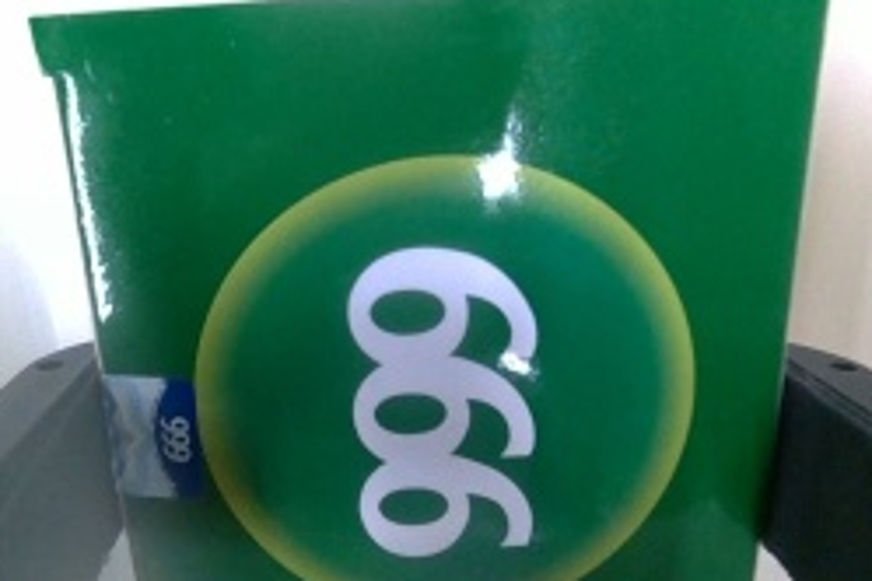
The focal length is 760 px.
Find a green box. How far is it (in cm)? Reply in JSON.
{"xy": [439, 201], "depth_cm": 7.7}
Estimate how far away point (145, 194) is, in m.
0.078
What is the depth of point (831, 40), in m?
0.148
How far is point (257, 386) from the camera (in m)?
0.083
